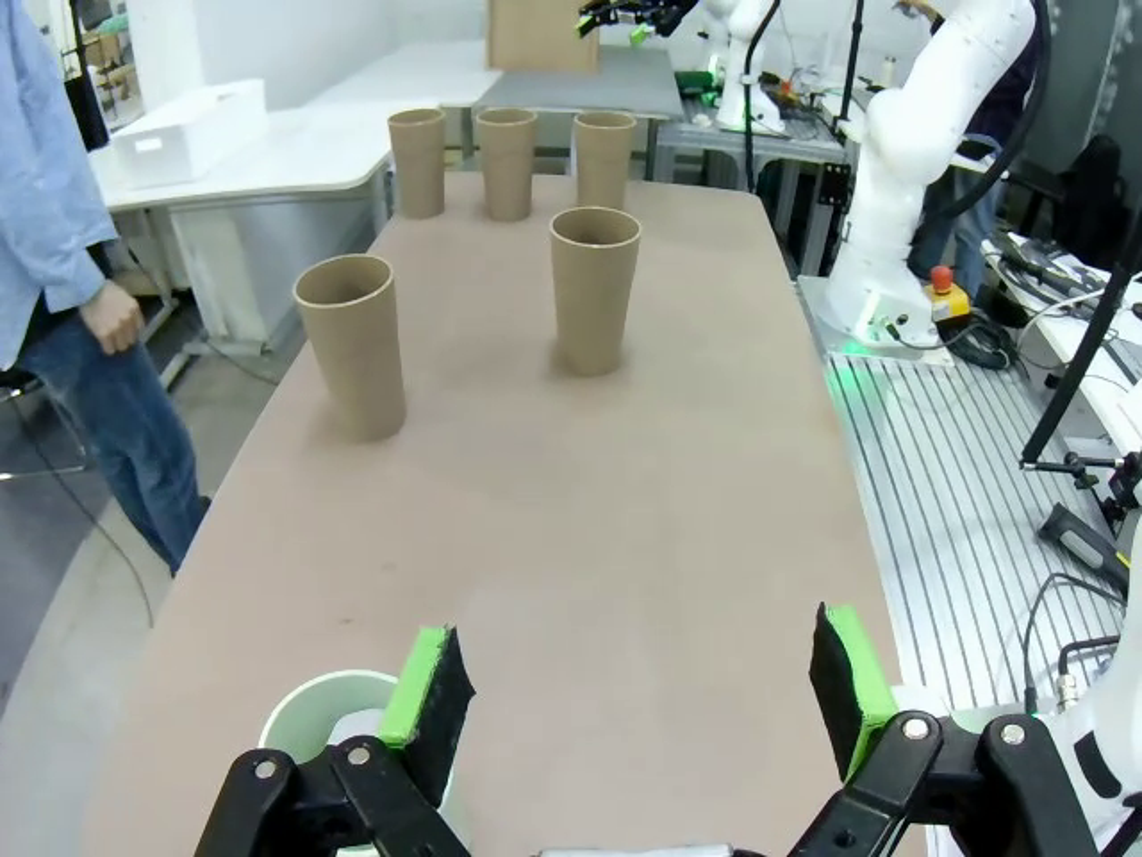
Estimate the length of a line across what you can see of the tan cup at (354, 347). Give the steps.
True size: about 7.5 cm
Edges: (314, 352), (398, 343)
Size in pixels = sqrt((398 - 314)^2 + (352 - 343)^2) = 84 px
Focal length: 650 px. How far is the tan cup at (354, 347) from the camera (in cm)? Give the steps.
Distance = focal length * true size / size in pixels = 650 * 7.5 / 84 = 58.0 cm
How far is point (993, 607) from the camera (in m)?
0.63
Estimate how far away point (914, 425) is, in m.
0.85
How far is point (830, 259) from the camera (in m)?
2.21
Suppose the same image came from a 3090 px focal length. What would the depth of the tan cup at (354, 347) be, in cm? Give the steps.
Distance = focal length * true size / size in pixels = 3090 * 7.5 / 84 = 275.9 cm
